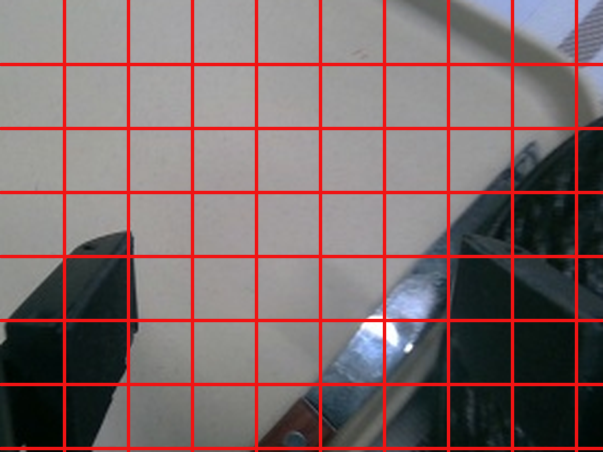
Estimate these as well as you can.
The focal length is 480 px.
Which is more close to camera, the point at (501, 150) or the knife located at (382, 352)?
I'd say the knife located at (382, 352).
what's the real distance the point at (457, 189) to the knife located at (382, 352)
Straight line: 58 mm.
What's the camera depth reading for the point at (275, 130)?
Roughly 169 mm from the viewpoint.
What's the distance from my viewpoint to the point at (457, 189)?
Around 159 mm.
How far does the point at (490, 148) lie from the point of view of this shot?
I'd say 163 mm.
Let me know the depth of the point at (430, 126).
The camera is 167 mm from the point at (430, 126).
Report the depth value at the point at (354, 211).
The point at (354, 211) sits about 158 mm away.
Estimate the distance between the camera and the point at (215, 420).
139 mm from the camera.
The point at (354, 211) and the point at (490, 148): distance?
49 mm
